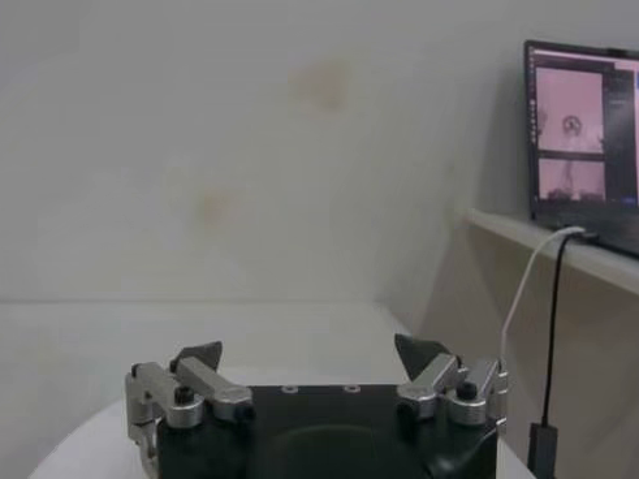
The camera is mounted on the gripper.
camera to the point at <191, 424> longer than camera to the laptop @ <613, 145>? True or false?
false
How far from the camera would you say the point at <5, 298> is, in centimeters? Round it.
Roughly 56 centimeters from the viewpoint.
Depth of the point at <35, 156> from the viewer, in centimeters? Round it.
It's 53 centimeters away.
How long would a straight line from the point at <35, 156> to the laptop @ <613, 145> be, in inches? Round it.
Close to 31 inches.
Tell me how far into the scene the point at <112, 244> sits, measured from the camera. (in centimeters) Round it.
58 centimeters from the camera.
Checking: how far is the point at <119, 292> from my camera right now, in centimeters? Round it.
Maybe 60 centimeters.
